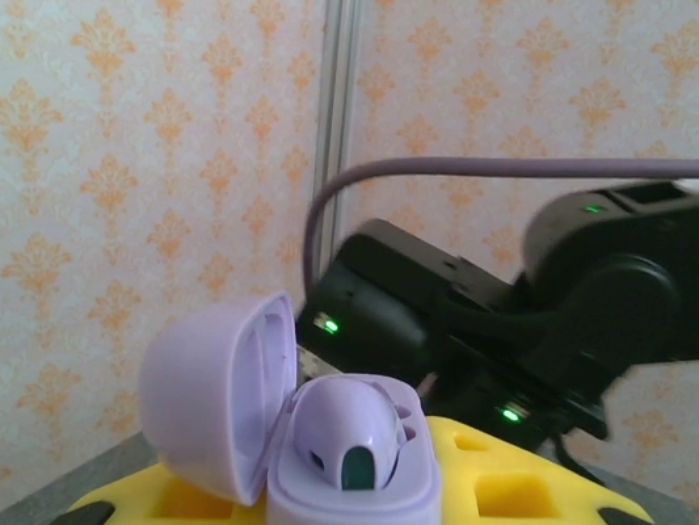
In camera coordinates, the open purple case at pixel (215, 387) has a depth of 5.4 centimetres.
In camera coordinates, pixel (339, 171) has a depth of 75.5 centimetres.
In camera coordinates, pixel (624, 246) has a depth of 18.0 centimetres.
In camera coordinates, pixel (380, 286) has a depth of 22.4 centimetres.
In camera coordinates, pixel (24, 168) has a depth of 41.2 centimetres.
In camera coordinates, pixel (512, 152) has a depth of 63.6 centimetres.
